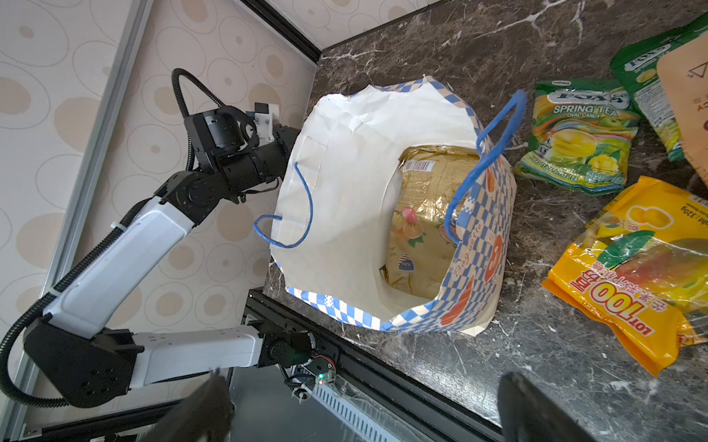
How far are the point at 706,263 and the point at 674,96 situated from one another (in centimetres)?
15.8

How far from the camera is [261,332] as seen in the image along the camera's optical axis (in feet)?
1.81

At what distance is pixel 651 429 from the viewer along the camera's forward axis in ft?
0.98

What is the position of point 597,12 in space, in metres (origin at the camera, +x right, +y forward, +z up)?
(0.364, 0.420, 0.291)

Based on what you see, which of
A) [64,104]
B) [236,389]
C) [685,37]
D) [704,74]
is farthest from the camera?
[236,389]

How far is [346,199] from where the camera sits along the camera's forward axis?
476 millimetres

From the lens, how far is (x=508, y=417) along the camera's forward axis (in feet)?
0.28

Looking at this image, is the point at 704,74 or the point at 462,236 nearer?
the point at 462,236

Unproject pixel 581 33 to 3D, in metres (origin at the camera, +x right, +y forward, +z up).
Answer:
(0.347, 0.430, 0.267)

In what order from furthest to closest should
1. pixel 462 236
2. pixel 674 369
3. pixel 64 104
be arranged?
1. pixel 64 104
2. pixel 674 369
3. pixel 462 236

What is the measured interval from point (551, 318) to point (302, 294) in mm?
331

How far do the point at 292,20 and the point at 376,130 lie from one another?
61.5 centimetres

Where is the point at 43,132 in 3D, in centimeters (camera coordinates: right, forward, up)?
(-57.7, 57.0, 15.4)

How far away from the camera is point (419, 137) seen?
18.72 inches

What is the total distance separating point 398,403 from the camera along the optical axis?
50.5 centimetres

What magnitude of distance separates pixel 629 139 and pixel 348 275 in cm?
40.8

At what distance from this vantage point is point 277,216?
39.6cm

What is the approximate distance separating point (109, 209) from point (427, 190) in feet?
2.20

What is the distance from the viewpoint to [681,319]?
0.27m

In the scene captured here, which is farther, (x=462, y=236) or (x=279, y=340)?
(x=279, y=340)

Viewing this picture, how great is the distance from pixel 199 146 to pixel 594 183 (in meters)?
0.54

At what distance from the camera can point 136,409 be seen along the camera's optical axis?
0.72 metres

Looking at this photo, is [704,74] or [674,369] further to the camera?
[674,369]
